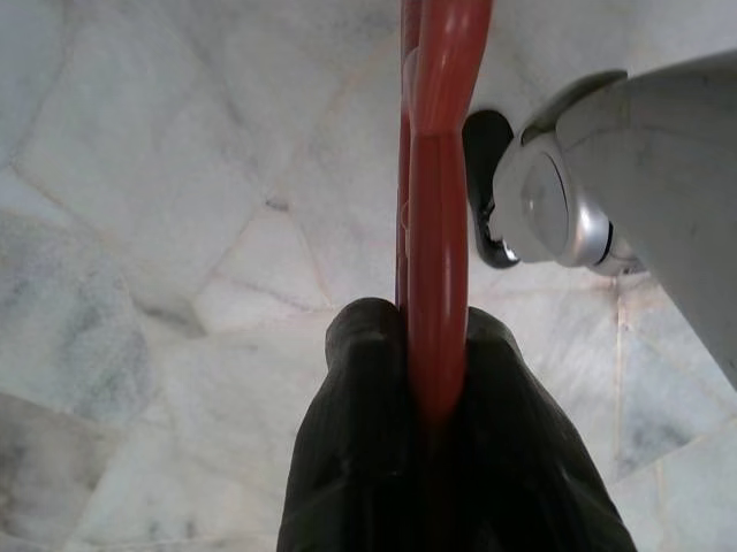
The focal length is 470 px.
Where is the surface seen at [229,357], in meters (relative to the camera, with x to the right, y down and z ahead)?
(-0.223, 0.124, 0.722)

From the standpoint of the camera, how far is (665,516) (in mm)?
741

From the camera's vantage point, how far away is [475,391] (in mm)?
64

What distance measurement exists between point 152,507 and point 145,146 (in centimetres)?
64.0

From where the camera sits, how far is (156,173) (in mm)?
647

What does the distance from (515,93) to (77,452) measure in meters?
0.915

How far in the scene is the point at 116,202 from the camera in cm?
66.7

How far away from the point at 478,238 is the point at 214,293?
387 mm

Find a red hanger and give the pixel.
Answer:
[440,173]

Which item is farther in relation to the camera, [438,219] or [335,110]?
[335,110]

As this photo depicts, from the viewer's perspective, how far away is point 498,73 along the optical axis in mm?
565

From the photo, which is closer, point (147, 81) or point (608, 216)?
point (608, 216)

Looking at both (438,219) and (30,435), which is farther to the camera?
(30,435)

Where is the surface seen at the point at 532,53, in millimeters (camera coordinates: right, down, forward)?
(189, -268, 557)

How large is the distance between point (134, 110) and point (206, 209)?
160 millimetres

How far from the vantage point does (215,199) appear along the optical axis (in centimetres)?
64.7

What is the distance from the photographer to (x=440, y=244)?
6.3cm

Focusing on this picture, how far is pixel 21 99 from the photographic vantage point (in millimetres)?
640
